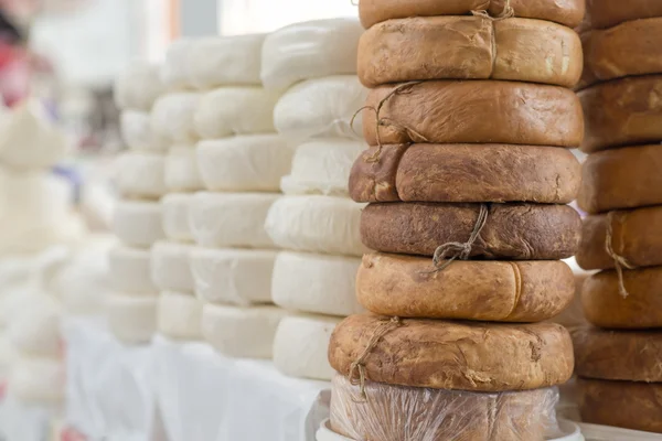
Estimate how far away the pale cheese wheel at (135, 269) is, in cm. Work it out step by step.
Edges: (132, 247), (132, 293)
Actual size ~ 5.4 cm
Apparent size = 293 - 247 = 46 px
Focal length ~ 1550 px
Distance from the camera = focal length * actual size / apparent size = 1550 * 5.4 / 46 = 182.0 cm
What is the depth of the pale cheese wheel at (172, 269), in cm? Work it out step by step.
Edges: (171, 241), (171, 290)
Actual size ~ 5.4 cm
Apparent size = 290 - 241 = 49 px
Distance from the camera = focal length * actual size / apparent size = 1550 * 5.4 / 49 = 170.8 cm
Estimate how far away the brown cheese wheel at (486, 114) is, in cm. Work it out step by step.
Edges: (362, 111), (583, 115)
Actual size ~ 16.7 cm
Apparent size = sqrt((583 - 362)**2 + (115 - 111)**2) = 221 px
Distance from the camera = focal length * actual size / apparent size = 1550 * 16.7 / 221 = 117.1 cm
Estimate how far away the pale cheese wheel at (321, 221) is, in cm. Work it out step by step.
Edges: (265, 219), (359, 229)
Actual size ~ 8.3 cm
Apparent size = sqrt((359 - 265)**2 + (229 - 219)**2) = 95 px
Distance from the camera = focal length * actual size / apparent size = 1550 * 8.3 / 95 = 135.4 cm
